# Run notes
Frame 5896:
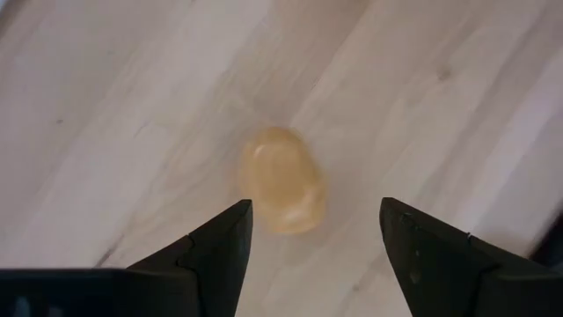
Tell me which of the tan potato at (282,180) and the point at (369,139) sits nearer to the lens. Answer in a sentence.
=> In the depth comparison of the tan potato at (282,180) and the point at (369,139), the closer one is the tan potato at (282,180).
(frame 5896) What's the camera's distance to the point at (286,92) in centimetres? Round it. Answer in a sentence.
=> The range from the camera to the point at (286,92) is 17 cm.
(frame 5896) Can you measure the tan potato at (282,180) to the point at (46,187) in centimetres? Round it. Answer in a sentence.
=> The point at (46,187) lies at a distance from the tan potato at (282,180) of about 13 cm.
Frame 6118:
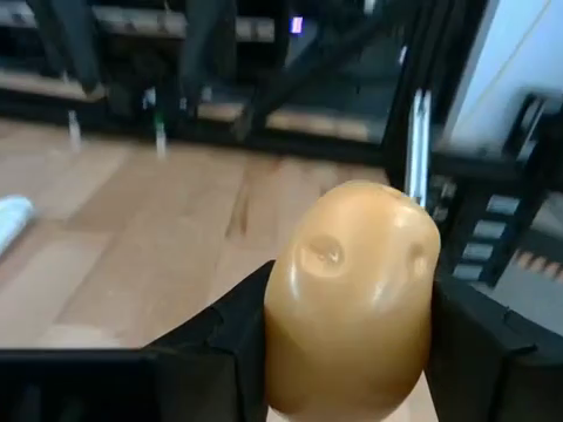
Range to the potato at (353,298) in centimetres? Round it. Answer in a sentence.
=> The z-distance from the camera to the potato at (353,298) is 7 cm.
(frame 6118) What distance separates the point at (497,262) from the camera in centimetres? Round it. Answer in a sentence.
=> Along the camera's viewing axis, the point at (497,262) is 57 cm out.
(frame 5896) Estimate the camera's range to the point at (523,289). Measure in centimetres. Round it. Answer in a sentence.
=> The estimated depth of the point at (523,289) from the camera is 5 cm.
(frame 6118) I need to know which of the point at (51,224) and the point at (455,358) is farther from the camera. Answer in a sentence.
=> Measured from the camera, the farther of the point at (51,224) and the point at (455,358) is the point at (51,224).
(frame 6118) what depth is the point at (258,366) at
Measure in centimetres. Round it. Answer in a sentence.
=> The point at (258,366) appears at a camera distance of 8 cm.
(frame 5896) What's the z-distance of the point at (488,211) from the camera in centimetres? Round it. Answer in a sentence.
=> The distance from the camera to the point at (488,211) is 20 cm.
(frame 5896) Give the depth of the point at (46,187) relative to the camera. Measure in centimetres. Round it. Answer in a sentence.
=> The camera is separated from the point at (46,187) by 16 cm.
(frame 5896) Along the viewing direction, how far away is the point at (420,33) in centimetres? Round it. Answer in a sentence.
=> The z-distance from the camera to the point at (420,33) is 18 cm.
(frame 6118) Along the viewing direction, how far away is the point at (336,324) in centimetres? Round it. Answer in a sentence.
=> From the lens, the point at (336,324) is about 7 cm away.
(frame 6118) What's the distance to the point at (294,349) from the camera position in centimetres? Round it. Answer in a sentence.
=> The distance from the camera to the point at (294,349) is 8 cm.
